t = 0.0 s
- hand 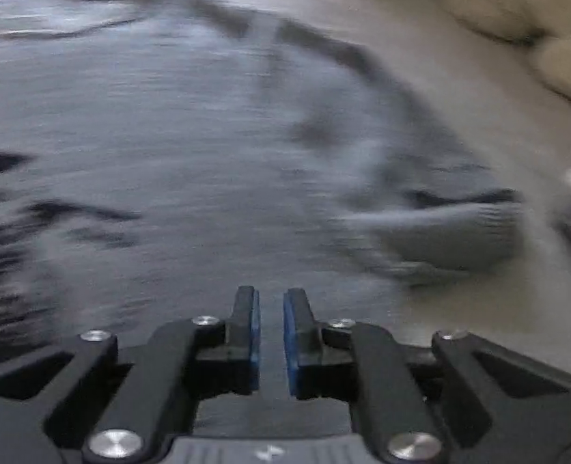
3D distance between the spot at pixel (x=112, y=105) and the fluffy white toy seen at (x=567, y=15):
380 millimeters
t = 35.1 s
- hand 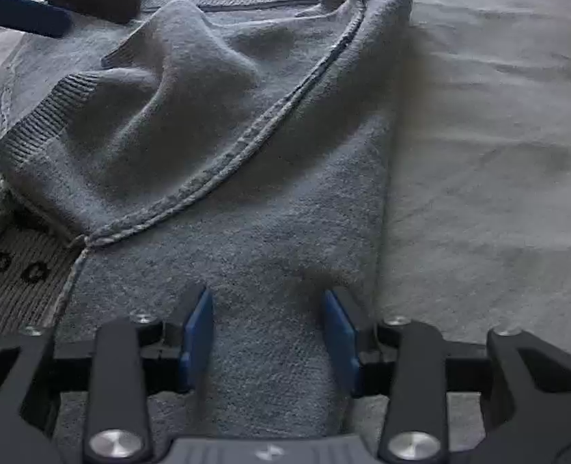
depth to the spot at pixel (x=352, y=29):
248 millimeters
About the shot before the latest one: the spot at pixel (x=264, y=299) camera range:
196 millimeters
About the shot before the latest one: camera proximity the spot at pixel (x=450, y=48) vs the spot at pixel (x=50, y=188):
the spot at pixel (x=50, y=188)
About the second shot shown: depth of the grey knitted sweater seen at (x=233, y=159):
206 millimeters
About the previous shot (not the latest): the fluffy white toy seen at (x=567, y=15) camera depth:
368 millimeters
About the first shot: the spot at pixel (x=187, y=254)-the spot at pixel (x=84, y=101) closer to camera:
the spot at pixel (x=187, y=254)
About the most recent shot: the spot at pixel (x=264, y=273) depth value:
163 millimeters
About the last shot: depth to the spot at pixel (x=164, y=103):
222 millimeters
